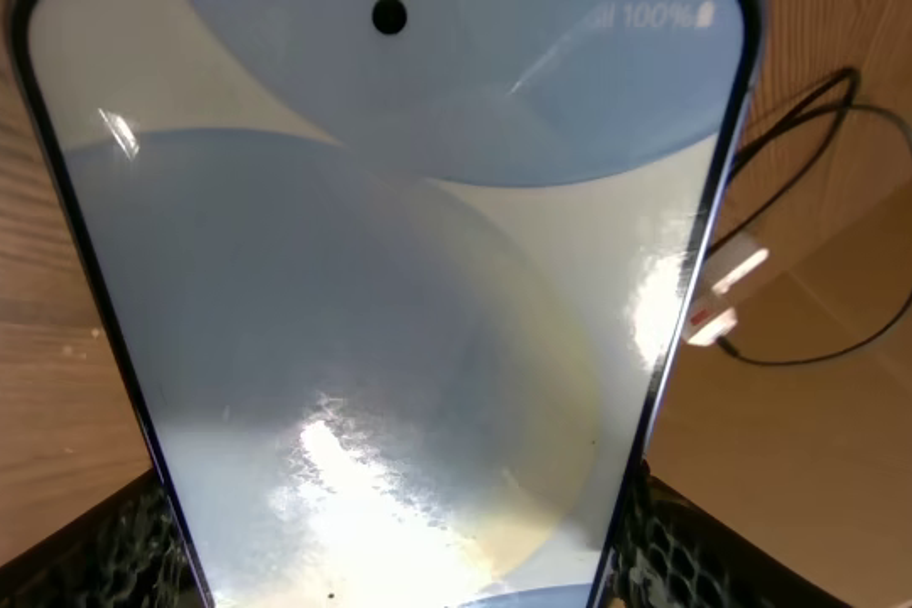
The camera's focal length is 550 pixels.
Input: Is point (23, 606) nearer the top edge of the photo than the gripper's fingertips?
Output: No
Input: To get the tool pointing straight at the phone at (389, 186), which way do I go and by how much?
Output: Left 1 mm / up 57 mm
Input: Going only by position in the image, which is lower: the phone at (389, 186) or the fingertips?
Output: The fingertips
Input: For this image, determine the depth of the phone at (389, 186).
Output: 60 mm
